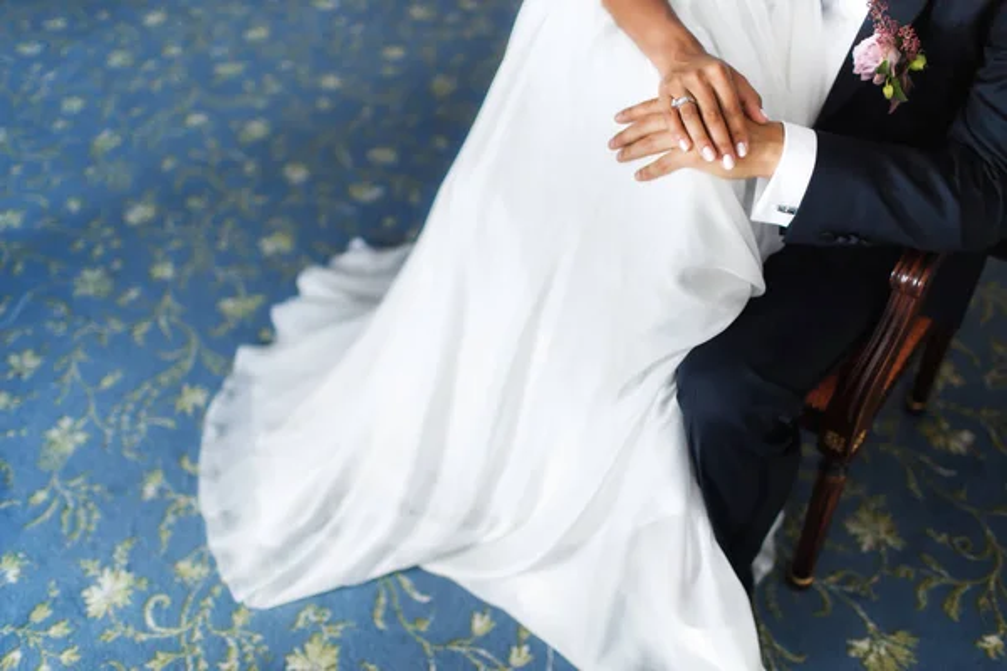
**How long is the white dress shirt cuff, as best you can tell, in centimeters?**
12 cm

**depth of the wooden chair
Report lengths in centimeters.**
175 cm

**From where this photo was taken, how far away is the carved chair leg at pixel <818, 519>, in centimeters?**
189 cm

